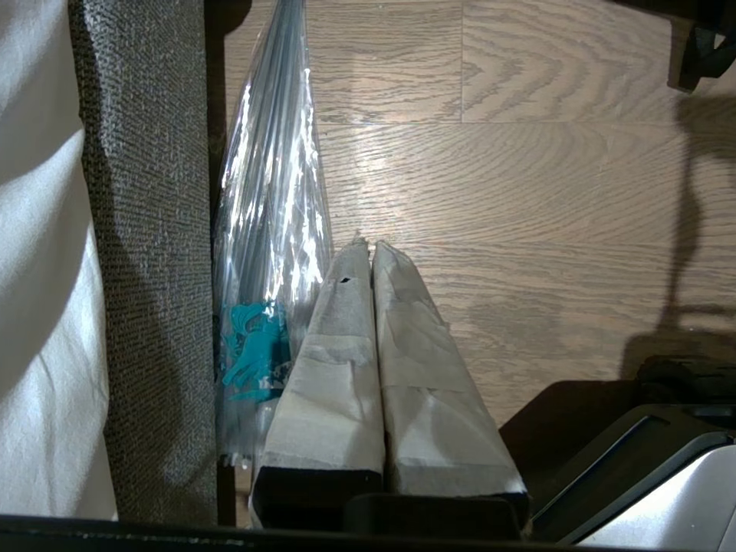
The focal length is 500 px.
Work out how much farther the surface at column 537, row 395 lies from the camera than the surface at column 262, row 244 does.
around 8.9 cm
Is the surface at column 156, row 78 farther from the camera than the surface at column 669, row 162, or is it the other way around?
the surface at column 669, row 162
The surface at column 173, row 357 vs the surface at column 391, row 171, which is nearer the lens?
the surface at column 173, row 357
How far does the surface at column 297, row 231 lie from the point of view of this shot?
around 51.3 cm
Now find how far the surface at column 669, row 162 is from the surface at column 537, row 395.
around 29.0 cm
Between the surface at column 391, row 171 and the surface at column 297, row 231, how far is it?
around 13.1 cm
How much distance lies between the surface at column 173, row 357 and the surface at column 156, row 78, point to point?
around 18.6 cm
